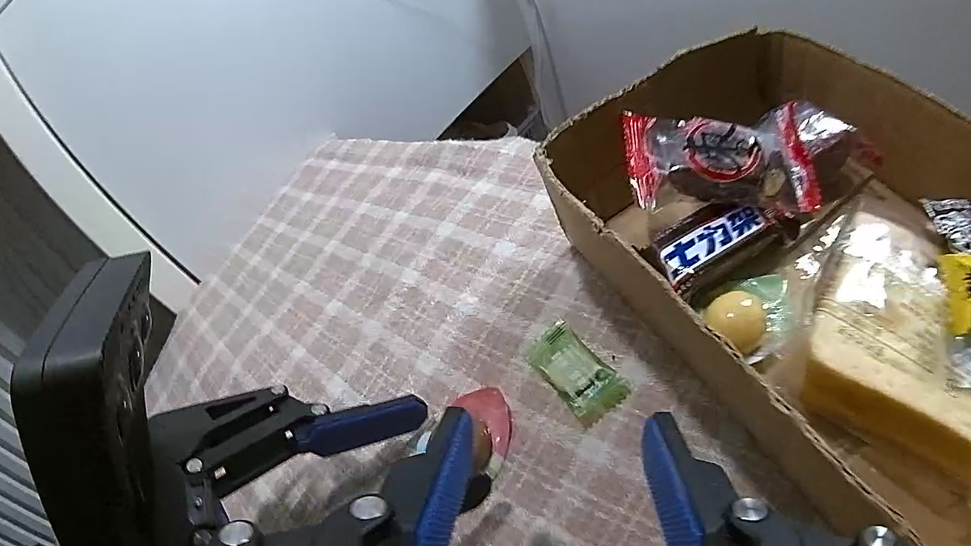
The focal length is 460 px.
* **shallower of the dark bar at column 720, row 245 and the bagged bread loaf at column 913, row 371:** the bagged bread loaf
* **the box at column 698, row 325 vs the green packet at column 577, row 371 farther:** the green packet
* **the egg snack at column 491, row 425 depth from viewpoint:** 7.4 in
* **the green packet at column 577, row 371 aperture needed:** 0.9 in
